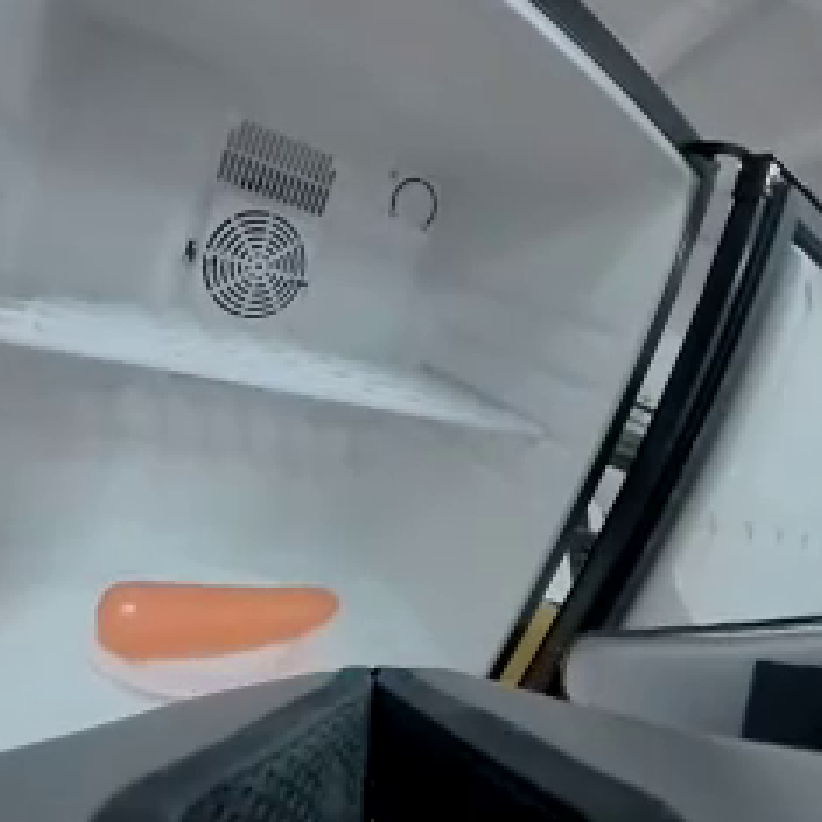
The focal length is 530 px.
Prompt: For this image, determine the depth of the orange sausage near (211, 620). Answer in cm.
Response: 32.0 centimeters

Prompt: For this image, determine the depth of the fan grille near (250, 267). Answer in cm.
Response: 38.1 centimeters

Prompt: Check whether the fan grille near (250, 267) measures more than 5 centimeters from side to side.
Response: yep

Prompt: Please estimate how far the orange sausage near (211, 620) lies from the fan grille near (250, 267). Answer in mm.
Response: 251 millimeters

